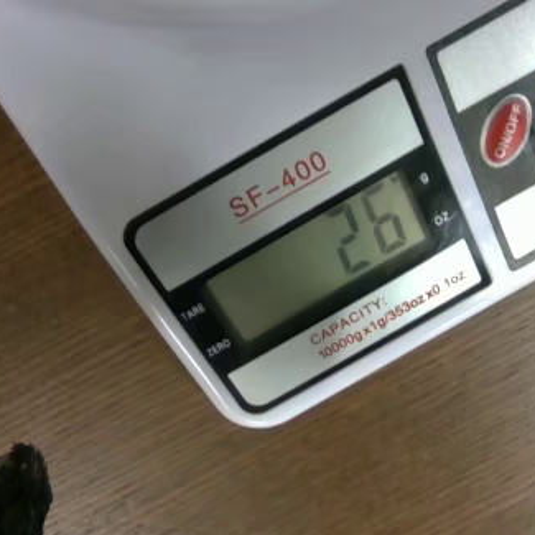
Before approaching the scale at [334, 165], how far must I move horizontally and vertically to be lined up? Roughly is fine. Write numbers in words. Right: zero inches and up: two inches.
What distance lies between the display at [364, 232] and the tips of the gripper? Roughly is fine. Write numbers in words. Two inches.
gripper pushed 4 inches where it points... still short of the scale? No.
